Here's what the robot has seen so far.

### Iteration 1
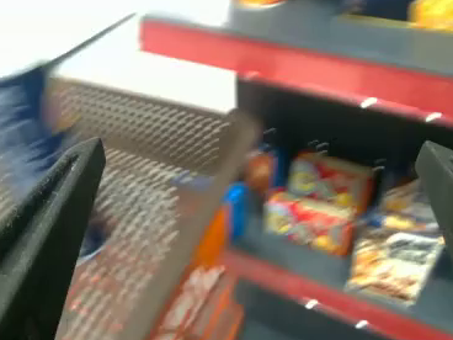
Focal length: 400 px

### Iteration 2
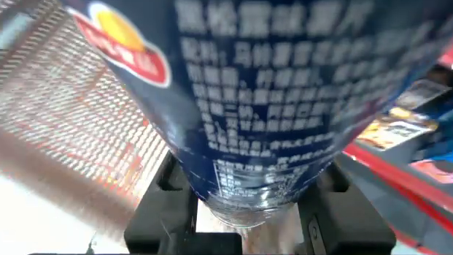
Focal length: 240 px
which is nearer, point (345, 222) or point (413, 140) point (345, 222)
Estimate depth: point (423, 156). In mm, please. approximately 614 millimetres
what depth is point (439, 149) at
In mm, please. approximately 579 millimetres
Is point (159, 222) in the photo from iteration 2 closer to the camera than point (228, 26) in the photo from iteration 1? yep
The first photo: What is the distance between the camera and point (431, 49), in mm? approximately 439 millimetres
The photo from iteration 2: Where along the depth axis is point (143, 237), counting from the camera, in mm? approximately 64 millimetres
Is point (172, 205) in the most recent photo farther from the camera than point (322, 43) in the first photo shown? nope
